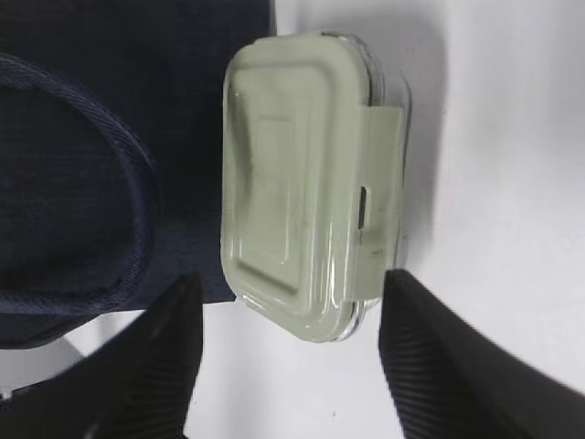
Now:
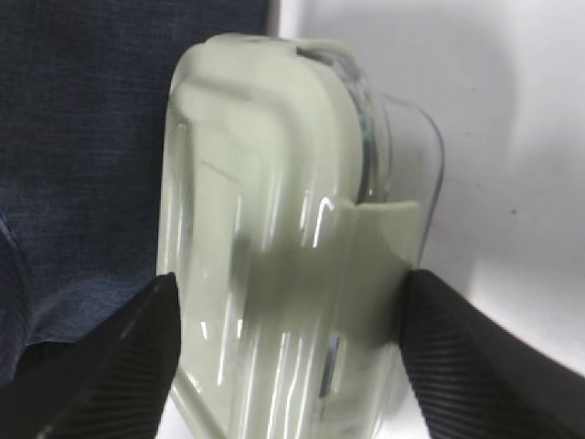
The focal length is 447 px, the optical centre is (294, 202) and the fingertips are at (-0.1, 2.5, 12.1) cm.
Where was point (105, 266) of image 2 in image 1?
[180, 215]
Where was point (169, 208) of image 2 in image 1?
[231, 158]
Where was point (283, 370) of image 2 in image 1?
[334, 214]
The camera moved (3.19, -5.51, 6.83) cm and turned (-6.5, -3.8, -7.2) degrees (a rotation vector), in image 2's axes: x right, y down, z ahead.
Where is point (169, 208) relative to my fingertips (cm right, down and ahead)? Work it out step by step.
In image 1: (231, 158)
Lens distortion: small
Without the rotation = (231, 158) rotated by (6.5, 3.8, 7.2) degrees = (269, 101)
Shift in y = 101 − 208 = -107 px
Pixels from centre = 101 − 202 = -101 px
Depth = (focal length × move down − pixels from centre × move ahead) / shift = (447 × (-5.51) − (-101) × 6.83) / (-107) = (-2462.97 − (-689.83)) / (-107) = -1773.14 / (-107) = 16.6 cm
Right of the camera = (x − centre x) × depth / focal length = (169 − 294) × 16.6 / 447 = -4.6 cm
Down from the camera = (y − centre y) × depth / focal length = (208 − 202) × 16.6 / 447 = 0.2 cm
Offset = (right, down, depth) − fingertips = (-4.6, 0.2, 16.6) − (-0.1, 2.5, 12.1) = (-4.5, -2.3, 4.5) cm
Between the fingers? no
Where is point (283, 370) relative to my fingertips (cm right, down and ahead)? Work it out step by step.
In image 1: (334, 214)
Lens distortion: small
Without the rotation = (334, 214) rotated by (6.5, 3.8, 7.2) degrees = (366, 170)
Shift in y = 170 − 370 = -200 px
Pixels from centre = 170 − 202 = -32 px
Depth = (focal length × move down − pixels from centre × move ahead) / shift = (447 × (-5.51) − (-32) × 6.83) / (-200) = (-2462.97 − (-218.56)) / (-200) = -2244.41 / (-200) = 11.2 cm
Right of the camera = (x − centre x) × depth / focal length = (283 − 294) × 11.2 / 447 = -0.3 cm
Down from the camera = (y − centre y) × depth / focal length = (370 − 202) × 11.2 / 447 = 4.2 cm
Offset = (right, down, depth) − fingertips = (-0.3, 4.2, 11.2) − (-0.1, 2.5, 12.1) = (-0.2, 1.7, -0.9) cm
Between the fingers? maybe
